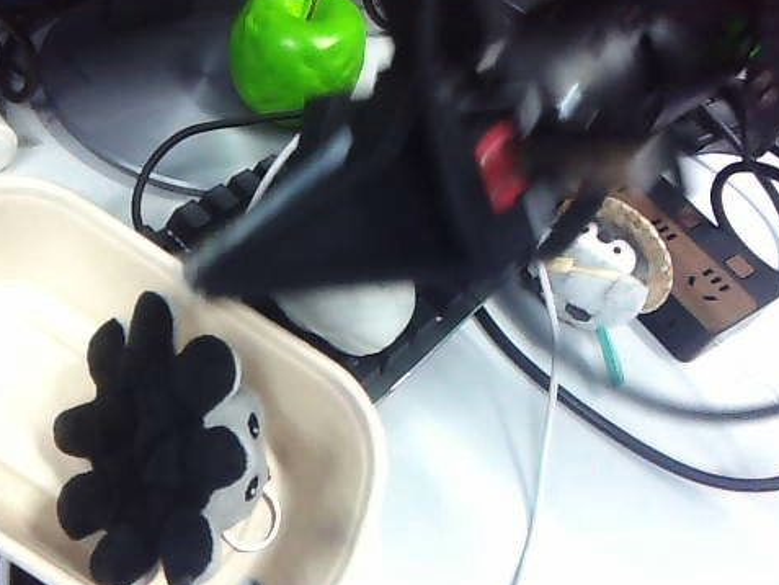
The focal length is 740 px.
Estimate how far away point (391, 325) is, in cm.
31.4
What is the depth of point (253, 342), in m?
0.27
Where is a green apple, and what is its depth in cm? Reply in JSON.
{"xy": [298, 35], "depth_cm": 40.5}
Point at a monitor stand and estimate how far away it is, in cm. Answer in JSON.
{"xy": [123, 87], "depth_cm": 44.8}
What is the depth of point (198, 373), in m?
0.23
